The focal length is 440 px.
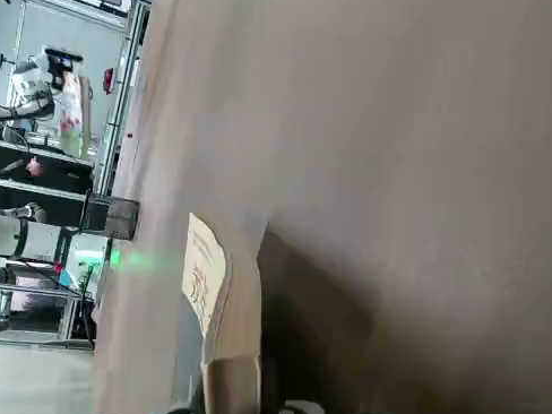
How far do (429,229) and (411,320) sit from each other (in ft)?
0.093

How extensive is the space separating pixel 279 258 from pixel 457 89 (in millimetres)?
121

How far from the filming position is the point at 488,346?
106 mm

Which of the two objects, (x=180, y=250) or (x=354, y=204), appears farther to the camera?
(x=180, y=250)

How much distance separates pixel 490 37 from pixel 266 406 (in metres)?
0.121

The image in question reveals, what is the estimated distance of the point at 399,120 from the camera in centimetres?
15.7

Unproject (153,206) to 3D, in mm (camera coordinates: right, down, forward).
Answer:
(-190, 0, 675)

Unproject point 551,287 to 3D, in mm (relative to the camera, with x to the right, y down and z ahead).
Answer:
(60, 18, 95)

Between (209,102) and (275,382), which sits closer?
(275,382)

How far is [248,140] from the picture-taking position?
12.29 inches

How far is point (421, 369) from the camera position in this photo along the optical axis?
12.4 cm

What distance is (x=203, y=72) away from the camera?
51.6 cm

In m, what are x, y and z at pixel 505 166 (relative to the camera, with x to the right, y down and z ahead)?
(0.059, -0.010, 0.113)

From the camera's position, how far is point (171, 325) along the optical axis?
0.417 metres

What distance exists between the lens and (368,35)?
190mm

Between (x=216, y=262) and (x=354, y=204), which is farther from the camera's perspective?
(x=216, y=262)

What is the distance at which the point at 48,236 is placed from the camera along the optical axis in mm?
1286

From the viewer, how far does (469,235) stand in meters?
0.118

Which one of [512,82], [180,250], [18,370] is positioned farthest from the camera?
[18,370]

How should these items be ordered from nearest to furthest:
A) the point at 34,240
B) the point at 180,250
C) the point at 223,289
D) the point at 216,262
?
the point at 223,289, the point at 216,262, the point at 180,250, the point at 34,240

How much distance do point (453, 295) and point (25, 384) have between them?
217.8cm

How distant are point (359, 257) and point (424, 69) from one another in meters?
0.069
